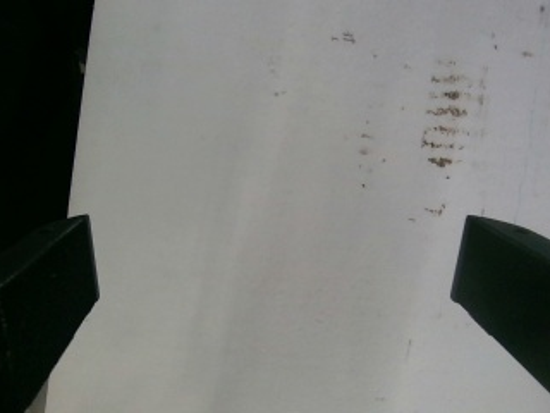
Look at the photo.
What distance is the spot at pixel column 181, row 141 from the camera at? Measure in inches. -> Approximately 9.1 in.
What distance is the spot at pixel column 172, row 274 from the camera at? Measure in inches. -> Approximately 9.2 in.
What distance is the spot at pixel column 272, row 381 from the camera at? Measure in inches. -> Approximately 9.9 in.
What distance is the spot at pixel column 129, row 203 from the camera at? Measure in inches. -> Approximately 9.0 in.
